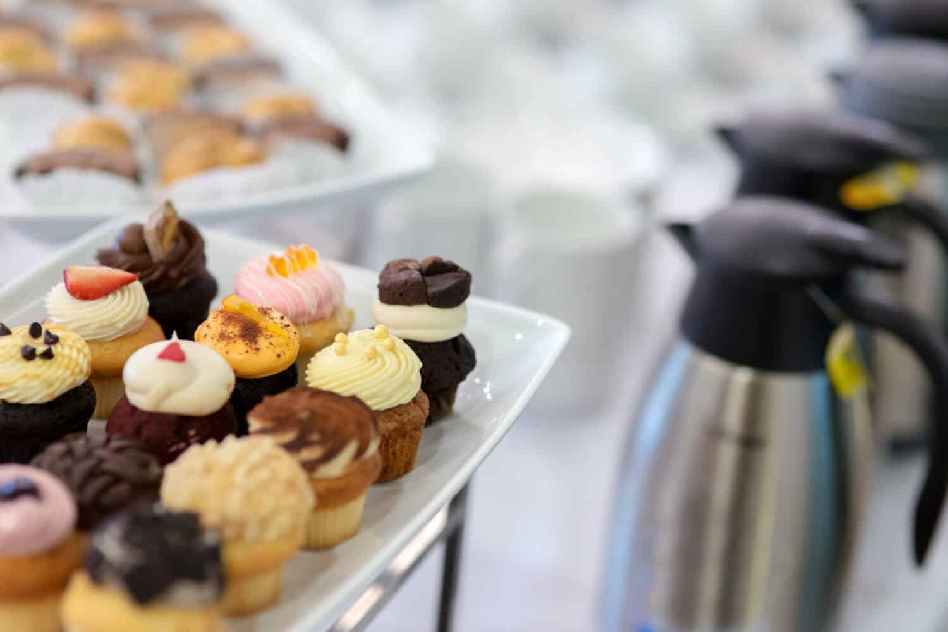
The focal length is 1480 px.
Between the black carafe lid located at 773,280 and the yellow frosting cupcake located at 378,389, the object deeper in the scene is the black carafe lid.
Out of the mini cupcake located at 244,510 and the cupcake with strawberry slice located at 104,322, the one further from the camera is the cupcake with strawberry slice.
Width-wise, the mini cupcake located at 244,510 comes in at 4.6 centimetres.
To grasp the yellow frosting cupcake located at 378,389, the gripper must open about 4.1 centimetres.
